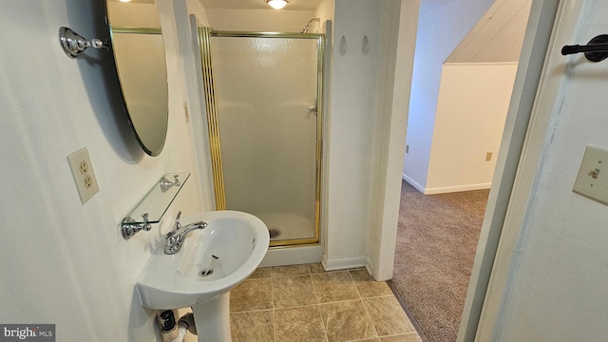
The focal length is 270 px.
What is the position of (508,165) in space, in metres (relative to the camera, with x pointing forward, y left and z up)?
(0.93, -0.72, 0.02)

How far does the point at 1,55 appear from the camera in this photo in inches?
18.3

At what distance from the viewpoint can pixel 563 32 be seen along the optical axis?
73 centimetres

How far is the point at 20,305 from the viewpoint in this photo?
461mm

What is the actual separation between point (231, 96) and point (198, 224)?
1.10 meters

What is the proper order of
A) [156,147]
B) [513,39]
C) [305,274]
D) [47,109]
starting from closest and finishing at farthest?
[47,109] < [156,147] < [305,274] < [513,39]

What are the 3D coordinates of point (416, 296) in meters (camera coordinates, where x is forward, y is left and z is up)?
(1.92, -0.81, -0.91)

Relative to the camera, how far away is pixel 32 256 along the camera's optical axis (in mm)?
492

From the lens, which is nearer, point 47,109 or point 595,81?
point 47,109

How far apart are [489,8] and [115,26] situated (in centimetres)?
275

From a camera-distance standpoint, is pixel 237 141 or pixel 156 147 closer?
pixel 156 147

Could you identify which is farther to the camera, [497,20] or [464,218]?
[464,218]

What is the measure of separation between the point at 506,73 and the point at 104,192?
3.96 metres

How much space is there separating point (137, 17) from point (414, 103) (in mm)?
3378

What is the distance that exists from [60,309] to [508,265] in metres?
1.28

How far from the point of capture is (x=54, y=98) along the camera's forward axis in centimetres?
58

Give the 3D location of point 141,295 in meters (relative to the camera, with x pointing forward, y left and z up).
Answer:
(0.89, 0.55, -0.42)

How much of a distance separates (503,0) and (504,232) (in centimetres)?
215

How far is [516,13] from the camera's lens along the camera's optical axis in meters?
2.27

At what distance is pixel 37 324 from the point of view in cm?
50

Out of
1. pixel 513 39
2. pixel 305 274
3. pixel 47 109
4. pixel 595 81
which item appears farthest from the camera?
pixel 513 39

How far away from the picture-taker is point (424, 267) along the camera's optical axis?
2.22m

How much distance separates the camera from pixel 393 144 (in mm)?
1759
